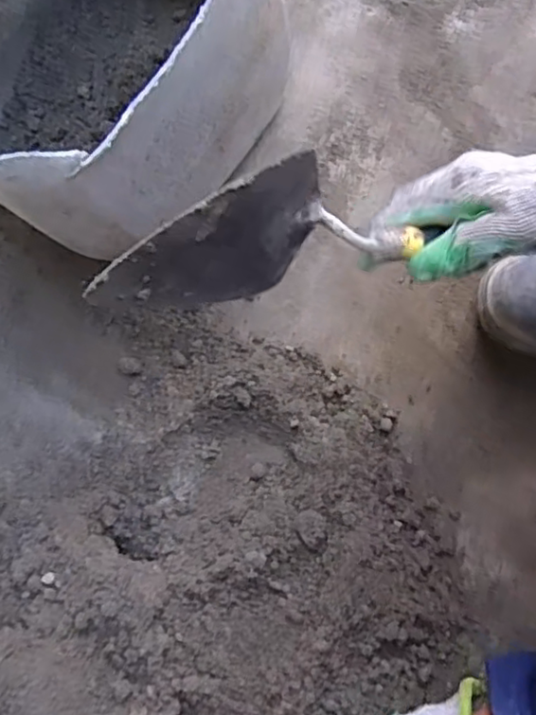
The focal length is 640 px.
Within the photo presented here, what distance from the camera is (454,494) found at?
0.546 m

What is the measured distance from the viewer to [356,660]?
50.7 cm

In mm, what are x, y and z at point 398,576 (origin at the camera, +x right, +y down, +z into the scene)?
(108, 169, 523)

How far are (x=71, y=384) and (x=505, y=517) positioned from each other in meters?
0.399

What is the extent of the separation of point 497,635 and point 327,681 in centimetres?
14.8

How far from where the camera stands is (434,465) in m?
0.549

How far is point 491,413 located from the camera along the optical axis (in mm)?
552

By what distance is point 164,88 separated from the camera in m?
0.408

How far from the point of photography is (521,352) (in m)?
0.549

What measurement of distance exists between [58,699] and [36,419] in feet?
0.746

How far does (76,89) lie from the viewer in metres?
0.605

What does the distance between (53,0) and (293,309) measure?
37.8 centimetres

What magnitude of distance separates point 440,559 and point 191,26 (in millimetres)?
447

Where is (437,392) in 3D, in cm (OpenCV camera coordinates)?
(15.3, 2.7, 55.5)

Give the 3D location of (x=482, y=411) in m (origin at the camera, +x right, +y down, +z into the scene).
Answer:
(0.192, 0.044, 0.553)

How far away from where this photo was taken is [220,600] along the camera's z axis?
1.741 feet

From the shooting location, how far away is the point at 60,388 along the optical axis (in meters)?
0.617

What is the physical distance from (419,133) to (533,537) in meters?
0.383
